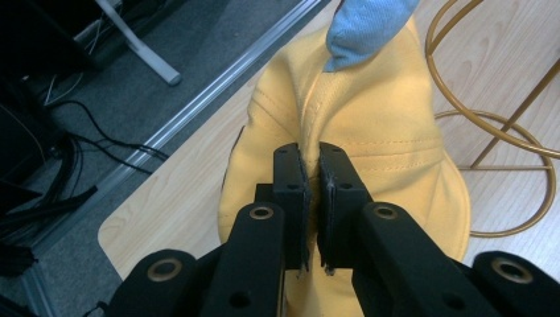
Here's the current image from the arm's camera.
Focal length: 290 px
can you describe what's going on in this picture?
a black two-fingered gripper is pinching a piece of yellow fabric on a light wooden table, with a bit of blue fabric at its far end. a gold-coloured wire stand sits to the right. off the table on the left there's a dark carpeted floor with some black cables.
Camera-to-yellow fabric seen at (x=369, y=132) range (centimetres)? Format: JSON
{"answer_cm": 13.4}
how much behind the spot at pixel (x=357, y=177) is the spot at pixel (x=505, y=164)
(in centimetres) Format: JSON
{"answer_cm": 24.5}
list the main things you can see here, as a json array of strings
["black gripper", "yellow fabric item", "blue fabric piece", "gold-coloured wire stand", "wooden table", "black cables", "carpeted floor"]
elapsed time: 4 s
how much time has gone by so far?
4 seconds
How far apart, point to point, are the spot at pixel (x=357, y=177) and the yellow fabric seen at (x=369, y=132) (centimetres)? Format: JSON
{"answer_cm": 5.5}
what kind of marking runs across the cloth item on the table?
it has lines of stitching running across it.
